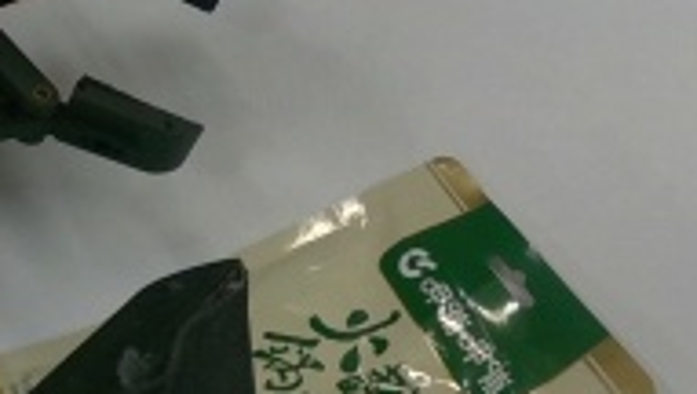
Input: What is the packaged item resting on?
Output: It appears to be resting on a plain, pale grey surface.
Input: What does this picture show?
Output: It shows a slightly blurry close-up of a shiny beige and green packet with Asian-style lettering on a plain pale surface, with dark gripper parts coming in from the left.
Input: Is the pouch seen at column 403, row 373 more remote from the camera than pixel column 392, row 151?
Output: No
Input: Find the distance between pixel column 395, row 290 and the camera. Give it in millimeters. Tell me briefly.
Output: The range from the camera to pixel column 395, row 290 is 266 mm.
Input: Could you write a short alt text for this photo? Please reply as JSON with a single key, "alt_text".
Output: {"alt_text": "A shiny beige packet with a green label and gold edging on a pale surface, with dark gripper fingers at the left"}
